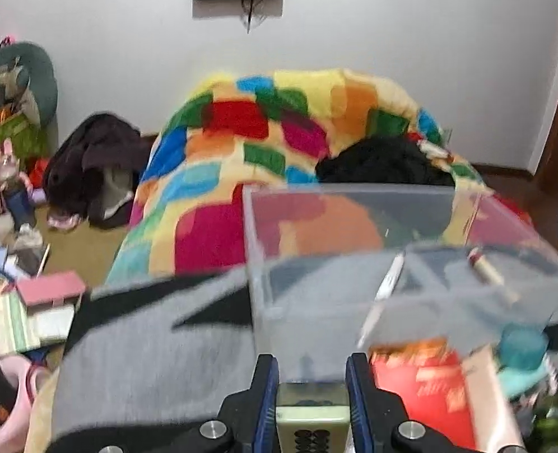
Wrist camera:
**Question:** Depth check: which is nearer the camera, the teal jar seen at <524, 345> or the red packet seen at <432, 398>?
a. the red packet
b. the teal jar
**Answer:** a.

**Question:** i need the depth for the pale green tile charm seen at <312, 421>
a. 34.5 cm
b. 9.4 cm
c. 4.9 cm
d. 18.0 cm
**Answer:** b.

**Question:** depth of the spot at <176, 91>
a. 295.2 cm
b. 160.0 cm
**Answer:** b.

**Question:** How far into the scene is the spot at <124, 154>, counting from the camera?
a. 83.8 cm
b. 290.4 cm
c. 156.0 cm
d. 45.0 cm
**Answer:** a.

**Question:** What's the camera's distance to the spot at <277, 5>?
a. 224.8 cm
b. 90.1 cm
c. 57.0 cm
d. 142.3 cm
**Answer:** d.

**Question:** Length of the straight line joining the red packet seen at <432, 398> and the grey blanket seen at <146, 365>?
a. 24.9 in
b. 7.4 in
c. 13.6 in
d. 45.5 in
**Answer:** b.

